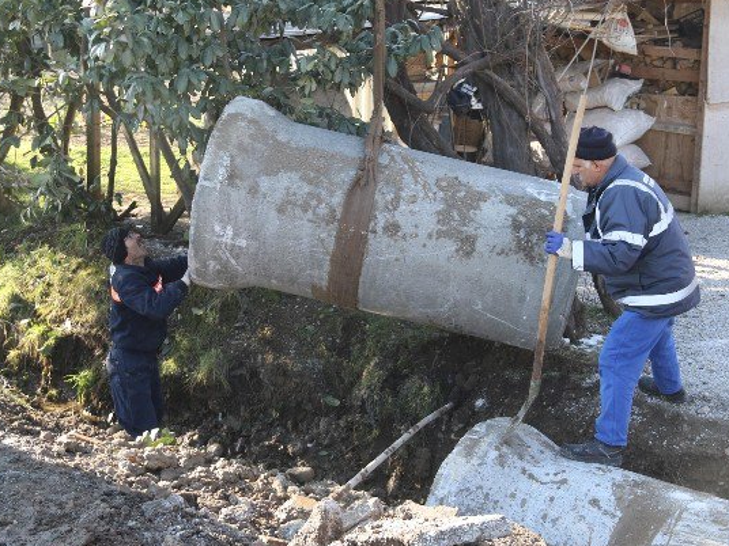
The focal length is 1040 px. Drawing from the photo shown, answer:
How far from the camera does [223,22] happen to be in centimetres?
566

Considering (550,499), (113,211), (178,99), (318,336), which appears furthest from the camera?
(113,211)

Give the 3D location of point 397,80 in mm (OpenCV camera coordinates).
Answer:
(210, -1214, 6595)

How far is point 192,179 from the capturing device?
7.17 metres

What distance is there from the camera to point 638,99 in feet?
33.1

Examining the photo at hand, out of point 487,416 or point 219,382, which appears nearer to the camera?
point 487,416

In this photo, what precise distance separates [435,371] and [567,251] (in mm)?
1743

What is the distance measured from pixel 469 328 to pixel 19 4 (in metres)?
3.21

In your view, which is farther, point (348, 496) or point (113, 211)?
point (113, 211)

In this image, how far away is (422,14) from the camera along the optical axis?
7349mm

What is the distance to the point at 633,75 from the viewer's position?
10.0 m

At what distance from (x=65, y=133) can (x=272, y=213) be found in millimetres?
3582

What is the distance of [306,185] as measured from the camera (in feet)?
17.4

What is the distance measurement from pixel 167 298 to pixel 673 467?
9.83 feet

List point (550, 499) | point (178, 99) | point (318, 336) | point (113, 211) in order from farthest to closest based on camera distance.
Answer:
point (113, 211), point (318, 336), point (178, 99), point (550, 499)

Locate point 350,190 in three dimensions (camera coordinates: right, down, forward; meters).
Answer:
(-0.07, -0.42, 5.29)

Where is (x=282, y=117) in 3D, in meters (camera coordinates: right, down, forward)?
(-0.43, -0.82, 5.53)

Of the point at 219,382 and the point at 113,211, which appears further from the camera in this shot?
the point at 113,211

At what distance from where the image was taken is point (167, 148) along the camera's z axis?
728 centimetres

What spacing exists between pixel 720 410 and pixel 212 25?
3416mm

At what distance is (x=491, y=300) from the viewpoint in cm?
533

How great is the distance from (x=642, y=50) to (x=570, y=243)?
5.59m

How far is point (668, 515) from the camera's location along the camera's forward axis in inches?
177
